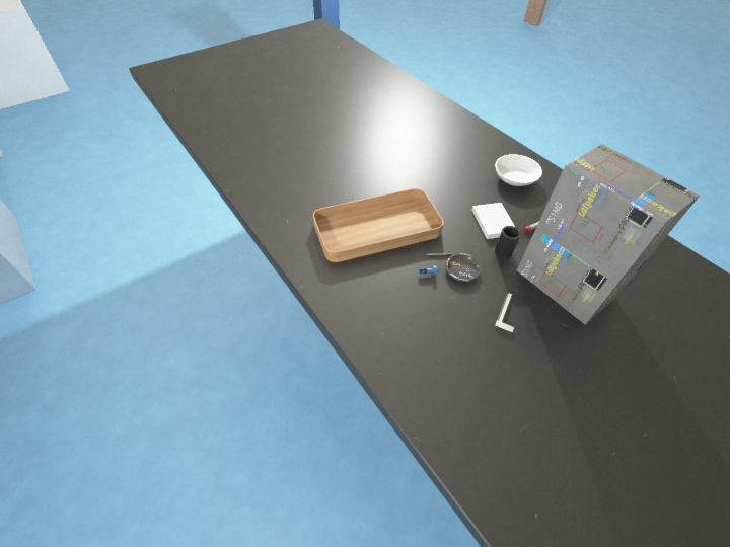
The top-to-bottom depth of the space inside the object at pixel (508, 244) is 0.04 meters.
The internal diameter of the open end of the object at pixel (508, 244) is 0.02 meters.
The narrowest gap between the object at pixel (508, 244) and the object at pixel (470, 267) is 0.04 meters.
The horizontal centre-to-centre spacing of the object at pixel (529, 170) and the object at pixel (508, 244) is 0.21 meters.
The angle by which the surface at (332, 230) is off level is 0 deg.
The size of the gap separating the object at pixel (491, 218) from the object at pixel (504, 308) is 0.12 meters.
